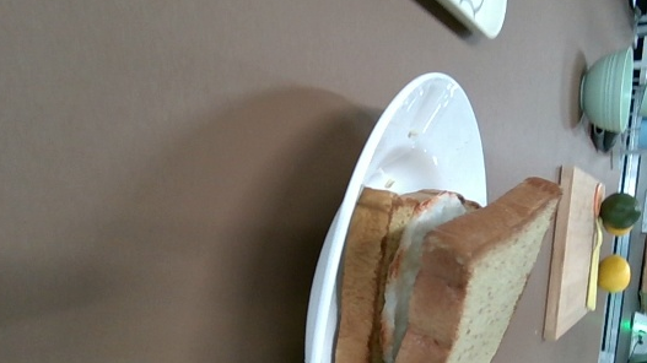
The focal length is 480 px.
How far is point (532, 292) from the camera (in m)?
0.564
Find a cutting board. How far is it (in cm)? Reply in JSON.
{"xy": [576, 217], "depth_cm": 67.5}
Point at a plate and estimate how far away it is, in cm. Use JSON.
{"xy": [422, 144], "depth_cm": 23.3}
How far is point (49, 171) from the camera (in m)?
0.122
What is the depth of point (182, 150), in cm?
15.4
